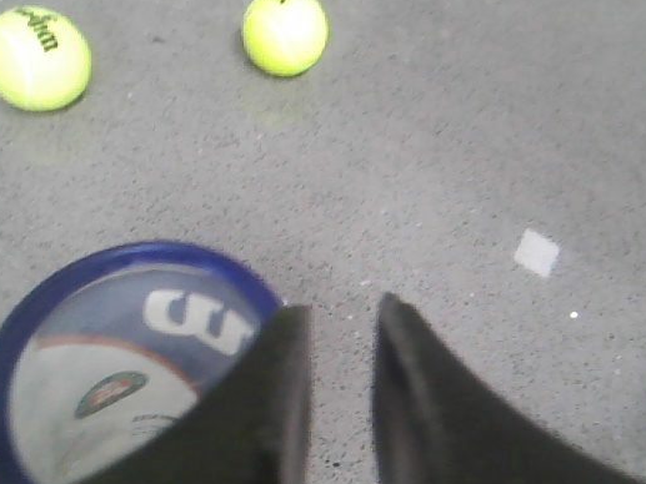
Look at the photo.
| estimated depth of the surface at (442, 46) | 0.547 meters. |
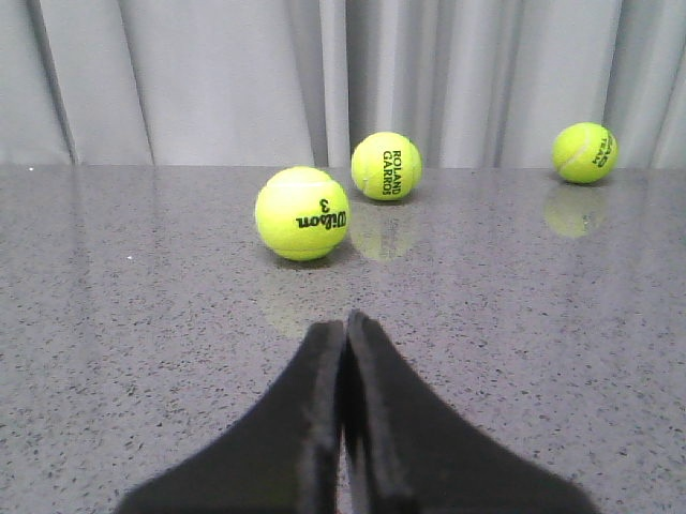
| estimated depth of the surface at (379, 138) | 0.490 meters. |
